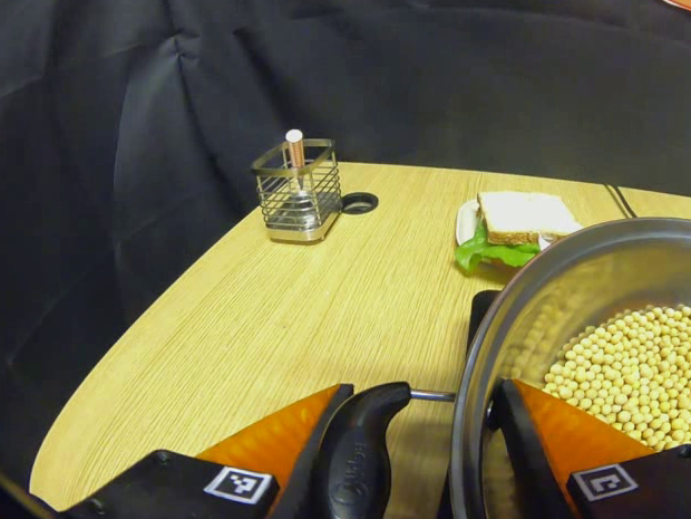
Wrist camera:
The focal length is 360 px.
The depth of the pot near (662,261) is 15.2 centimeters.
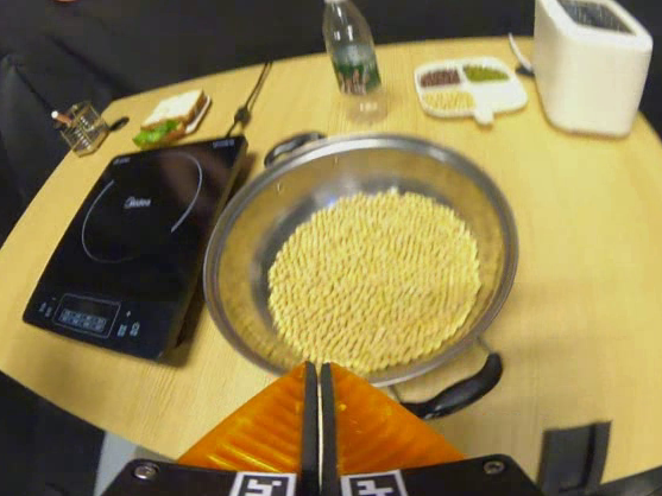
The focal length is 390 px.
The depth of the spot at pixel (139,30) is 66.7 centimeters.
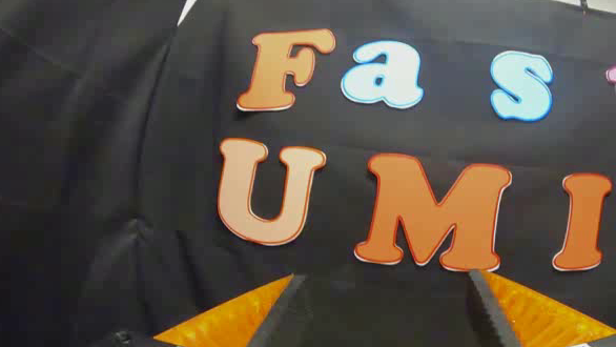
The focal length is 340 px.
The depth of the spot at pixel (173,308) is 86.4 centimeters.
